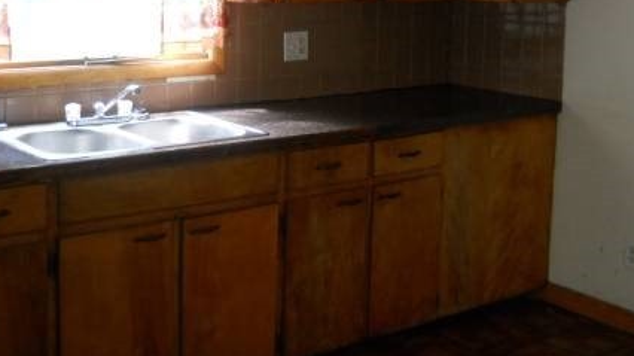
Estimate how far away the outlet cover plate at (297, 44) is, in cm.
406.2
